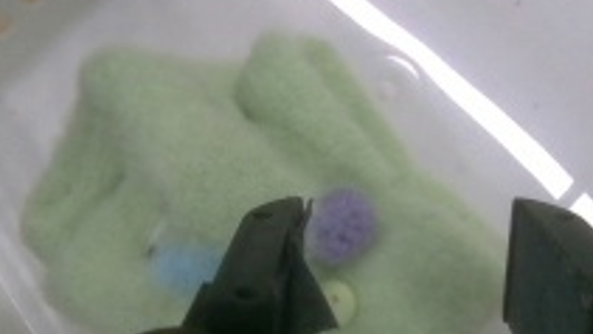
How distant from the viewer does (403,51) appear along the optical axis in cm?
19.0

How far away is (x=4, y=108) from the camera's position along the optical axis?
22.5 centimetres

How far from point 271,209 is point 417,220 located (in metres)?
0.050

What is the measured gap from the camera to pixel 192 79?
147 millimetres

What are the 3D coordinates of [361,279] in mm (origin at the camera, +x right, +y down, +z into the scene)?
(15, 26, 138)

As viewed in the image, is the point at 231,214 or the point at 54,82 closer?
the point at 231,214

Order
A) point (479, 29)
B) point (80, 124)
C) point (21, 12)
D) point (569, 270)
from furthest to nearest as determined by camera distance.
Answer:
point (21, 12), point (479, 29), point (80, 124), point (569, 270)

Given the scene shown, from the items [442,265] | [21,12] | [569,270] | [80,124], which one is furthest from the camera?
[21,12]

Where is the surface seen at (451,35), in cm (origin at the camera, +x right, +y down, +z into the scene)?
(4.8, -4.1, 18.7)

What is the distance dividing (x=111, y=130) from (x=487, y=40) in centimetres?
11.1

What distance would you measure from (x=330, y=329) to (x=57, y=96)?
0.136m

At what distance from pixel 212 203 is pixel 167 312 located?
1.13 inches

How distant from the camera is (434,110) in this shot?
18.3 centimetres

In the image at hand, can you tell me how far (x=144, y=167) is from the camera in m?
0.140

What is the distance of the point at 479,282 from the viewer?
0.129 meters

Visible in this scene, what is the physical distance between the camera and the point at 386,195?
0.454ft

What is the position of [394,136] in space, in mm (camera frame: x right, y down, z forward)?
(27, -8, 167)

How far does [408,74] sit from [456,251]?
0.240ft

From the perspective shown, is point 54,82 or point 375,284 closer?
point 375,284

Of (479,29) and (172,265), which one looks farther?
(479,29)

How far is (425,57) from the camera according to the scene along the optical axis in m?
0.188

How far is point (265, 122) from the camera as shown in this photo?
146 mm

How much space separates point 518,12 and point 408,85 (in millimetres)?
40
